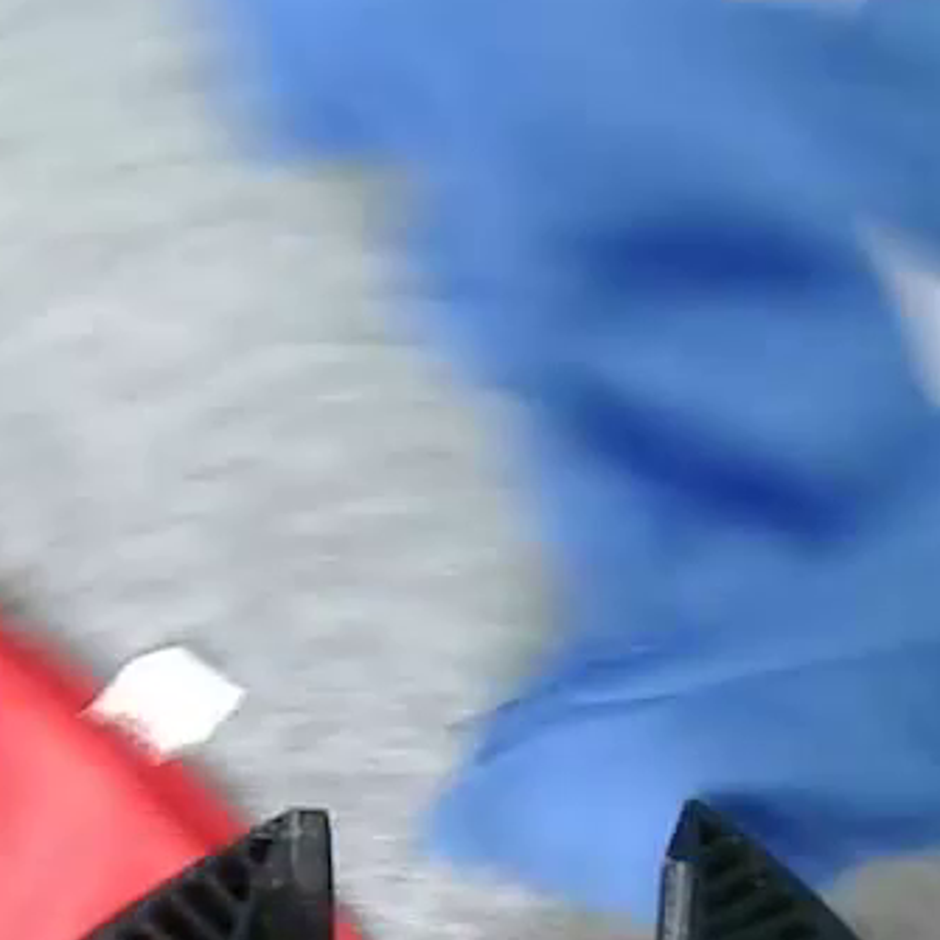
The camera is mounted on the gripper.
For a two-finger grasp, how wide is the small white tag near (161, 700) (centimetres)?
2.0 centimeters
